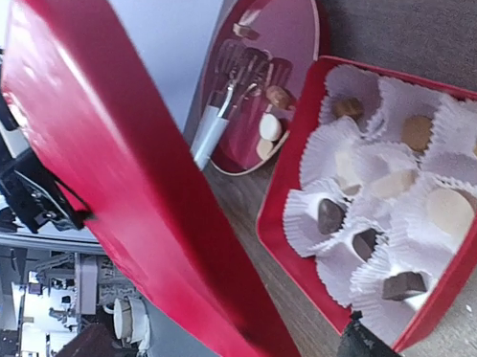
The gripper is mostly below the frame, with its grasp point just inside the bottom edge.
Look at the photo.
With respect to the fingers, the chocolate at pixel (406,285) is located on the right.
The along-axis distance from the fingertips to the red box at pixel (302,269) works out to 155 millimeters.
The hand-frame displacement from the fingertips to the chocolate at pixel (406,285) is 133 millimeters to the right, 69 millimeters down and 85 millimeters forward.
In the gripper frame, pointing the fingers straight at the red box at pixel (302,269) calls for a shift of 73 millimeters to the right and 106 millimeters down.
